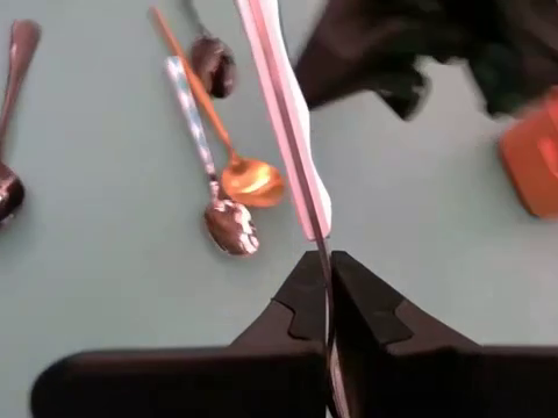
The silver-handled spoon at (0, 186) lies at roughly 0.24 m from the camera.
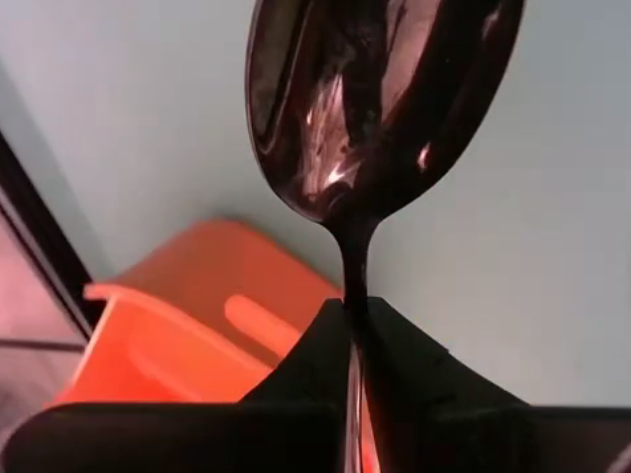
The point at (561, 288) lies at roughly 0.19 m from the camera.
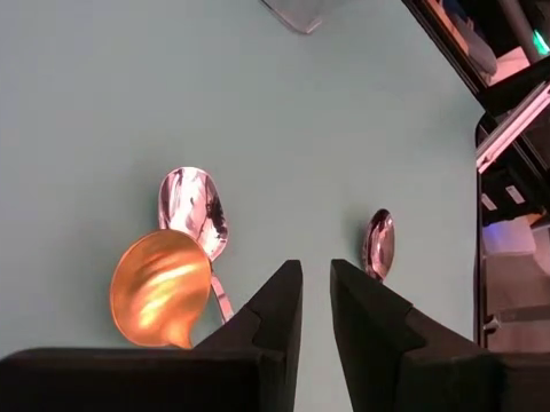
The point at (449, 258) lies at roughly 0.36 m from the camera.
